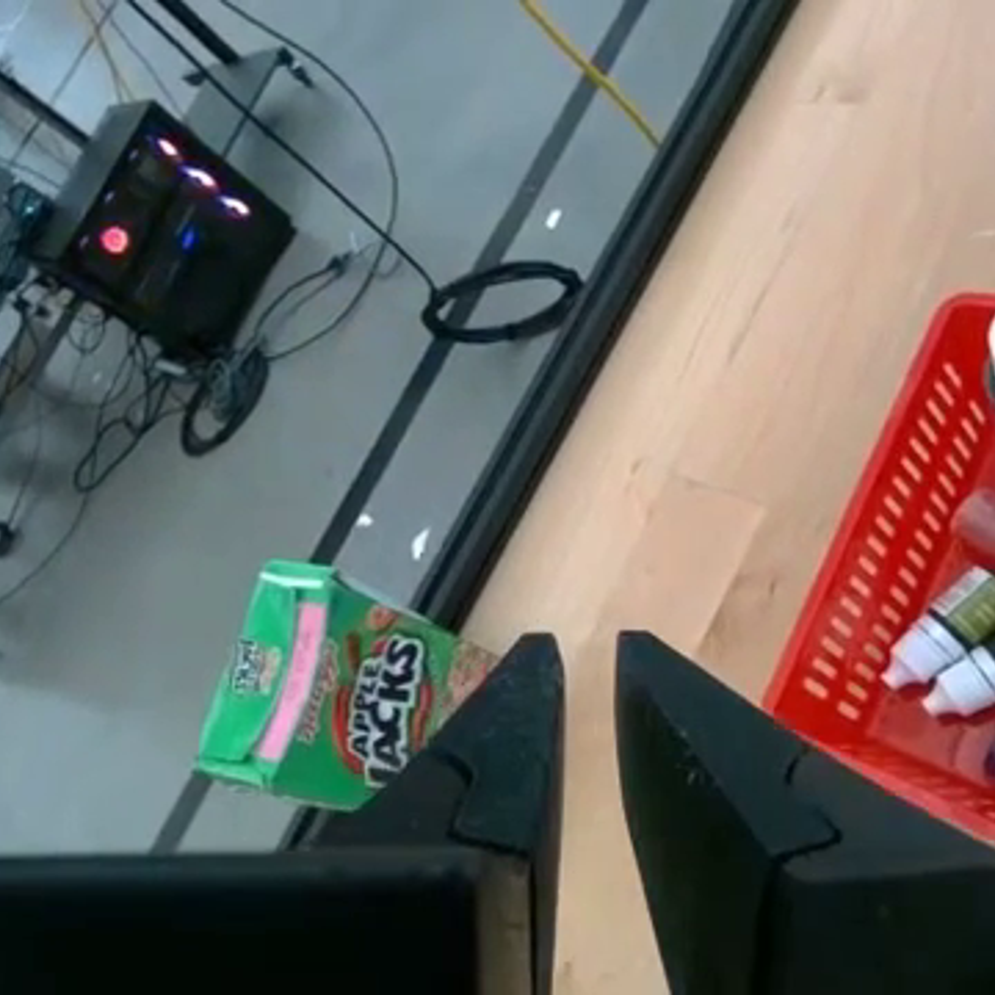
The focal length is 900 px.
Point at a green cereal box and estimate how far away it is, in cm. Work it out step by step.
Position in the image: (349, 678)
Endpoints: (282, 794), (386, 603)
Size in pixels = √((386 − 282)² + (794 − 603)²) = 217 px
True size ≈ 7.4 cm
Depth = focal length × true size ÷ size in pixels = 900 × 7.4 ÷ 217 = 30.7 cm
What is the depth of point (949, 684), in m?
0.273
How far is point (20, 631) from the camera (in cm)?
249.3
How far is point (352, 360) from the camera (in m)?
2.066
